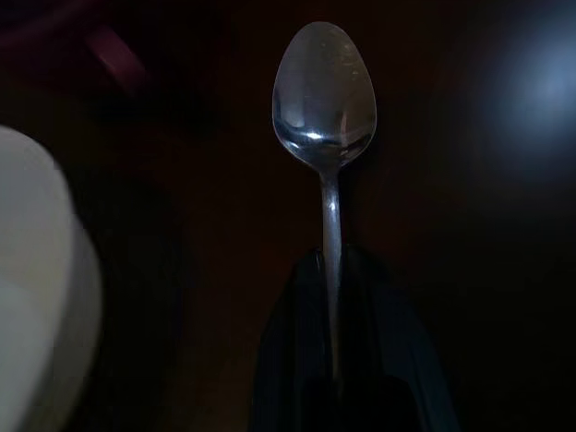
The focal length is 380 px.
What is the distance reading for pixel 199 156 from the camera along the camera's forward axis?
15.8 cm

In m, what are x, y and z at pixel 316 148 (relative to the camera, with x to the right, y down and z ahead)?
(0.009, -0.022, 0.119)

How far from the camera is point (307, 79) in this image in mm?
123

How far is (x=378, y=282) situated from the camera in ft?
0.285

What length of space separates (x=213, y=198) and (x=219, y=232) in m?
0.015

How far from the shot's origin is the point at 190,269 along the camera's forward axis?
14.0 centimetres

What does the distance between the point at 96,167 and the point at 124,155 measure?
0.015 m

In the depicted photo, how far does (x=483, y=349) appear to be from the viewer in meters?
0.105

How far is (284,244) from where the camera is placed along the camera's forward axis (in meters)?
0.132

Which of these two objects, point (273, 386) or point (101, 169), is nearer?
point (273, 386)

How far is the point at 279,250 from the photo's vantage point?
0.131 metres

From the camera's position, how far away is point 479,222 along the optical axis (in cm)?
11.7

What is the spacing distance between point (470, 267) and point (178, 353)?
0.099 m

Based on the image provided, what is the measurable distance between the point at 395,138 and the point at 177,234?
0.089m

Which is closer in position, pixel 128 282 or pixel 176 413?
pixel 176 413

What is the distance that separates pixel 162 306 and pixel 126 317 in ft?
0.048

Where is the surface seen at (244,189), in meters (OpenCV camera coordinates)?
(-0.017, -0.010, 0.145)

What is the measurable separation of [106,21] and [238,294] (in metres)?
0.111

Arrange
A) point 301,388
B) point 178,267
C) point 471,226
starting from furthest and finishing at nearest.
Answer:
point 178,267, point 471,226, point 301,388

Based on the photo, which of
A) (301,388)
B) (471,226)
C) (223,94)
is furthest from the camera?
(223,94)

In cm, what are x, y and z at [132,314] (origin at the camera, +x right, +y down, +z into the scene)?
(-5.7, 3.6, 14.1)

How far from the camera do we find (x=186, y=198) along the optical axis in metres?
0.152
